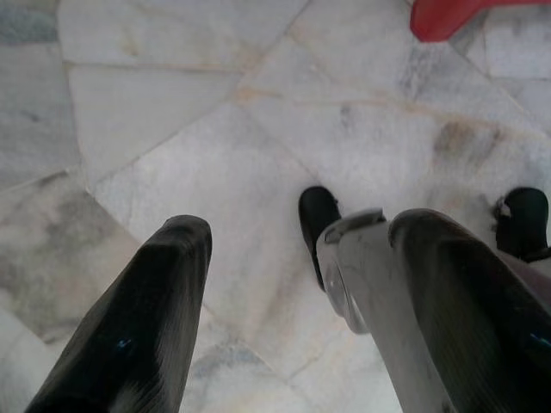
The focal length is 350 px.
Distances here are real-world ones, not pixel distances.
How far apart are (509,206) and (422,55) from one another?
295 mm

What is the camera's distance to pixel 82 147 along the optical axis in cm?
64.9

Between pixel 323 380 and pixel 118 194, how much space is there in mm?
512

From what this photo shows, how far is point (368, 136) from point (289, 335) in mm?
383

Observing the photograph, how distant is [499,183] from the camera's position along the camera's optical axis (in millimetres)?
595

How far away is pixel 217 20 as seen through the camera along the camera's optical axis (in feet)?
1.999

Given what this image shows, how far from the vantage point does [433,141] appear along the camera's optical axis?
0.600 m

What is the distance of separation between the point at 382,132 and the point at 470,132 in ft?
0.490

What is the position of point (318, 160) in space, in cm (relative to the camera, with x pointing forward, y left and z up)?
(61.4, -7.1, 8.0)

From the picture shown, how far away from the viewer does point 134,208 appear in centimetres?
64.8

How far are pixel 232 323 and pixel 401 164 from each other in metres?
0.419

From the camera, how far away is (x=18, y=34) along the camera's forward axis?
64.8 cm

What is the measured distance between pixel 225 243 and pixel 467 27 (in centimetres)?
55.7

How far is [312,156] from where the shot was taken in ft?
2.017

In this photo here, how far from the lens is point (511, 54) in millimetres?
581

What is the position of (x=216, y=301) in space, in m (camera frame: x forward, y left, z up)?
(0.647, 0.113, -0.177)

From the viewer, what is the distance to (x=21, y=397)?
0.726 metres

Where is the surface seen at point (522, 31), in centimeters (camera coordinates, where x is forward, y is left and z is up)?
(57.6, -40.7, 29.0)
